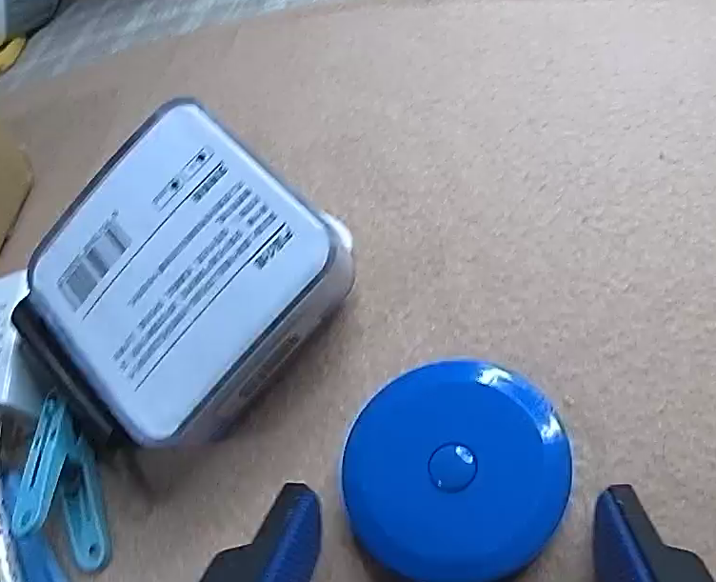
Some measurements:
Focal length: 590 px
Operator: Give me the direct distance from the blue disc at column 458, row 470 to the spot at column 377, row 134.
Robot: about 121 mm
Operator: Can you tell how far the spot at column 131, row 78 is from the camera?
Robot: about 260 mm
Operator: Find the difference in distance from the camera, the spot at column 377, row 134 versus the spot at column 467, row 477.
Robot: about 87 mm
